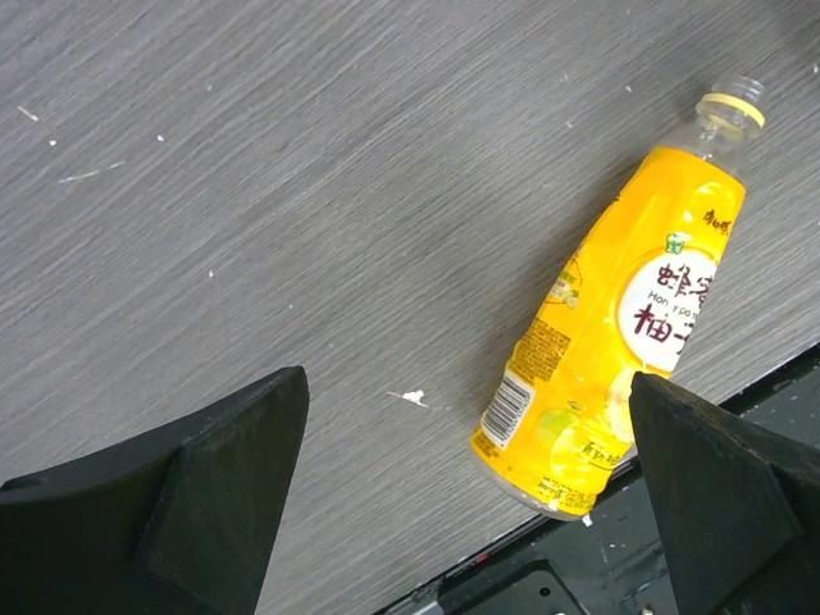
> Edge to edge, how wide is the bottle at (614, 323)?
0.060 m
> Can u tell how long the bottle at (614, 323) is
0.214 m
